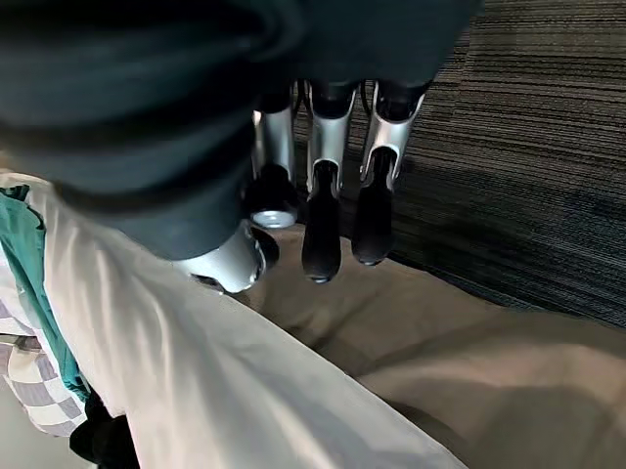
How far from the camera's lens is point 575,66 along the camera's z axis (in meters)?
0.42

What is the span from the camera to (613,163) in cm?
43.3

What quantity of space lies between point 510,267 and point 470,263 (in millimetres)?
65

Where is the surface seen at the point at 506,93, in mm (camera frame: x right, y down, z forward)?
(328, -250, 479)

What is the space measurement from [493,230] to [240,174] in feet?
2.00

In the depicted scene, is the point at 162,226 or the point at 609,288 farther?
the point at 609,288

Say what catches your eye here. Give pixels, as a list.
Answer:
- checked cloth (29, 381)
- teal cloth (20, 220)

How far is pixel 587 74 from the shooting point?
1.375ft

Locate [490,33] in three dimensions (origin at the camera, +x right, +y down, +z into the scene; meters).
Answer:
(0.296, -0.340, 0.465)

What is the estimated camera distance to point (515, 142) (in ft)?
1.62

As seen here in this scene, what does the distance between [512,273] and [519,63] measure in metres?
0.36

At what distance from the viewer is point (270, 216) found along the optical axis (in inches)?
4.79

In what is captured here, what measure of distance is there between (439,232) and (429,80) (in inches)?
23.02

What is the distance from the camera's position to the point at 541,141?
1.557 ft

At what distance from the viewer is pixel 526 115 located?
1.559 ft

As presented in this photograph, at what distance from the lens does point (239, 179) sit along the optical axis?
6.6cm

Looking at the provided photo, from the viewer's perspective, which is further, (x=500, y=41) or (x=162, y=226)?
(x=500, y=41)

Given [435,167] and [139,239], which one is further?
[435,167]
